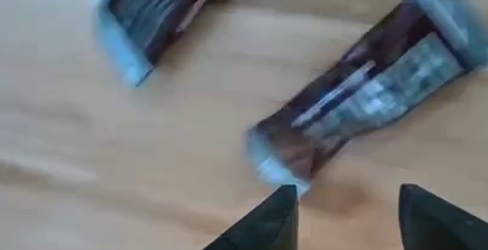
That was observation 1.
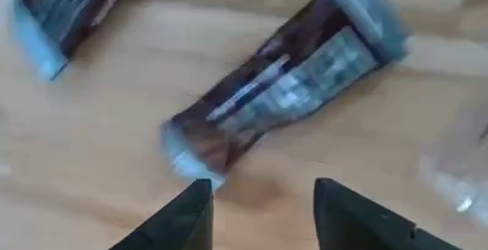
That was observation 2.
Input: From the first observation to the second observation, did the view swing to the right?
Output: yes
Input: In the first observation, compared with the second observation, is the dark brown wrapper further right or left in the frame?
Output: right
